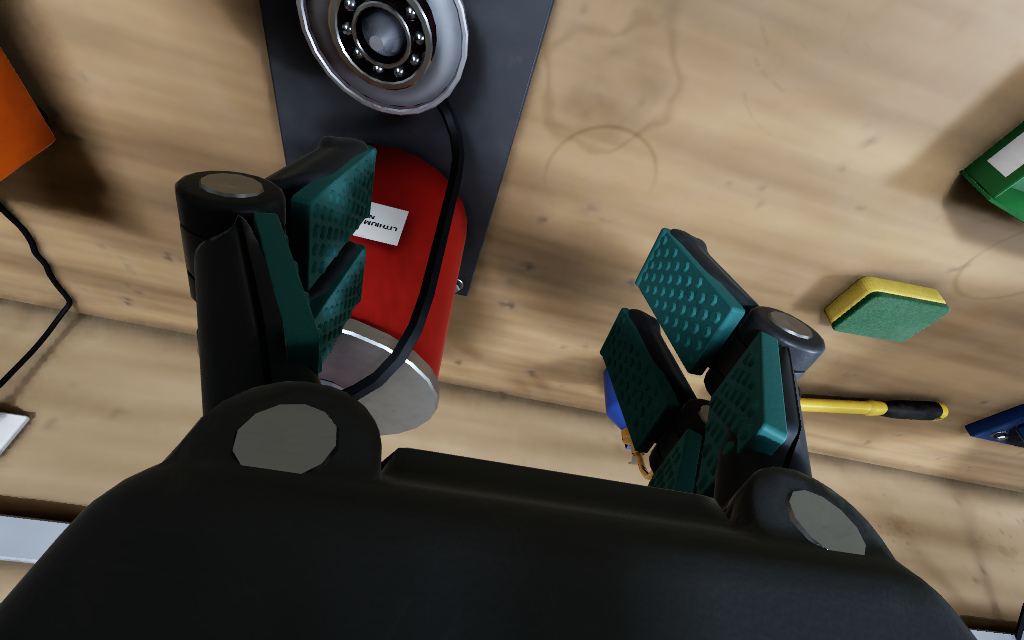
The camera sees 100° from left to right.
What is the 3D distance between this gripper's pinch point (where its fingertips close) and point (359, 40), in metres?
0.227

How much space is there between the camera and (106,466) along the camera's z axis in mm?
535

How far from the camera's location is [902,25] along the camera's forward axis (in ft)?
0.972

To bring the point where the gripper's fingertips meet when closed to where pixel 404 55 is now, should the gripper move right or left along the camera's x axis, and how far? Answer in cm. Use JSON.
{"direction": "left", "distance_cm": 6.4}

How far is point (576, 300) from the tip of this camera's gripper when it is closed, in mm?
420

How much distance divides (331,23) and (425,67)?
5.7cm

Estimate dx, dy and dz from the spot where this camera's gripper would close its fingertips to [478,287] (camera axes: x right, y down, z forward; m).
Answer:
(-0.040, -0.028, 0.404)

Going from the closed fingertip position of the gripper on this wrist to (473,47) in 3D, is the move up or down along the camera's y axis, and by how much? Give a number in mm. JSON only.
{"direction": "up", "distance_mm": 189}

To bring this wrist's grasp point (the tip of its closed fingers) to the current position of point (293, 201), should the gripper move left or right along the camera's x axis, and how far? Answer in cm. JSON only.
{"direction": "left", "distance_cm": 3.8}

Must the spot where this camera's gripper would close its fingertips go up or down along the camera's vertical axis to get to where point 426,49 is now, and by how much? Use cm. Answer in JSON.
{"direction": "up", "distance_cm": 15.3}

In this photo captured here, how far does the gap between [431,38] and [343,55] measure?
0.189 ft

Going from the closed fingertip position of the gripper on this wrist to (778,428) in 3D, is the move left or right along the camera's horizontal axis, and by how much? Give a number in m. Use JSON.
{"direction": "right", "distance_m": 0.040}

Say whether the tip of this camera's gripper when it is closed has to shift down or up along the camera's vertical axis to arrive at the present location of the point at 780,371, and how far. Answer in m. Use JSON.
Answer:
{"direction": "down", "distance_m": 0.021}

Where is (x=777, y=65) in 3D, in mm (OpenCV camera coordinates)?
(198, -190, 320)

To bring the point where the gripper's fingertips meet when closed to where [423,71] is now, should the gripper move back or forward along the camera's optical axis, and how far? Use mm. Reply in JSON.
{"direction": "forward", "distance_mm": 143}

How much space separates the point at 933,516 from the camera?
2.744 ft

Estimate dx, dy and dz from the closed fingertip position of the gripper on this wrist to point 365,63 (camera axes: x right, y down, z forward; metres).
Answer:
(-0.094, -0.156, 0.152)

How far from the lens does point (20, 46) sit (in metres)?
0.345

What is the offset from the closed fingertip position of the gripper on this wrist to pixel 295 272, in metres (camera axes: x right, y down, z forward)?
(-0.028, 0.005, -0.069)

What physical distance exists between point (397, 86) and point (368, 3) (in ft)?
0.149
